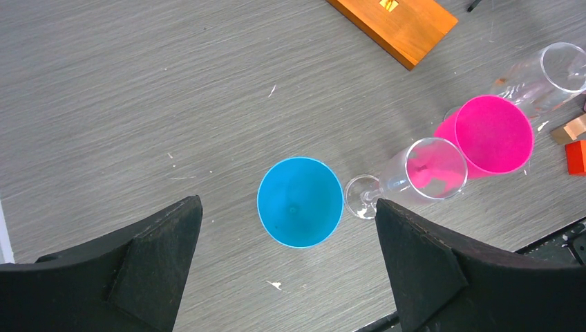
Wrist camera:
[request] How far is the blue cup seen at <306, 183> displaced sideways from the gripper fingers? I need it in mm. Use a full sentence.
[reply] Relative to the jaws, the side-to-side position of the blue cup seen at <306, 183> is 19 millimeters to the right.
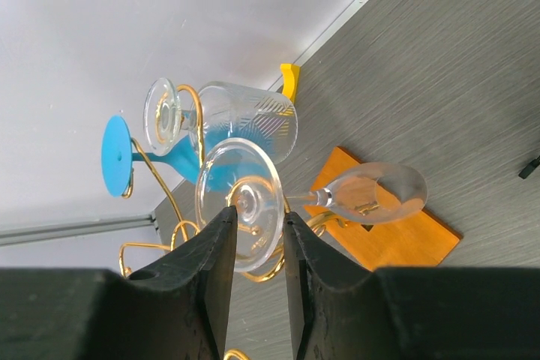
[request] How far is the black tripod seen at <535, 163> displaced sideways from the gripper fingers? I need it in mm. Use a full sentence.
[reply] Relative to the jaws, the side-to-side position of the black tripod seen at <535, 163> is 291 millimeters to the right.
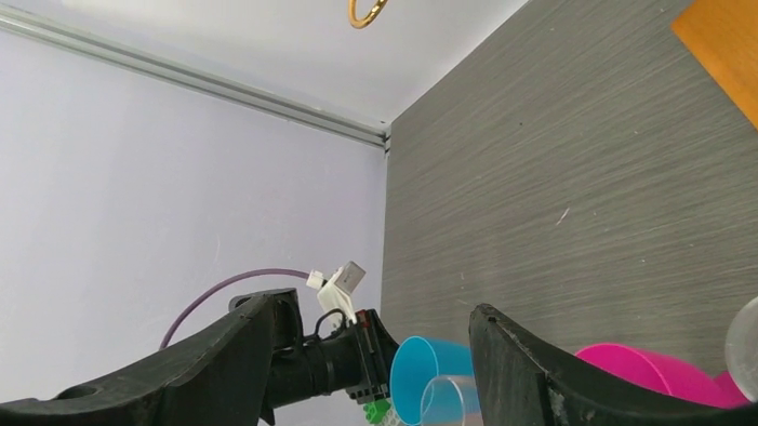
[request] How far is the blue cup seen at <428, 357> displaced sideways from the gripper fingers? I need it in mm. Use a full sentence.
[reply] Relative to the jaws, the side-to-side position of the blue cup seen at <428, 357> is 52 millimeters to the right.
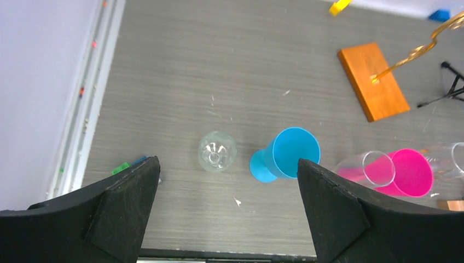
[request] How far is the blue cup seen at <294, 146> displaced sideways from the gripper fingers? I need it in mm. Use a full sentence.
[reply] Relative to the jaws, the side-to-side position of the blue cup seen at <294, 146> is 121 millimeters to the right.
